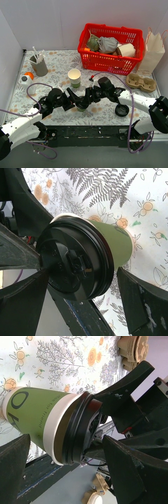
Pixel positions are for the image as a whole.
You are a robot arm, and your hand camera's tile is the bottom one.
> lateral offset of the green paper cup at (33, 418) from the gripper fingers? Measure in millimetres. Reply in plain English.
About 35 mm left, I think.
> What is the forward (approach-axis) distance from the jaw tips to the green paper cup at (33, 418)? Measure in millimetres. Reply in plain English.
Something like 14 mm.
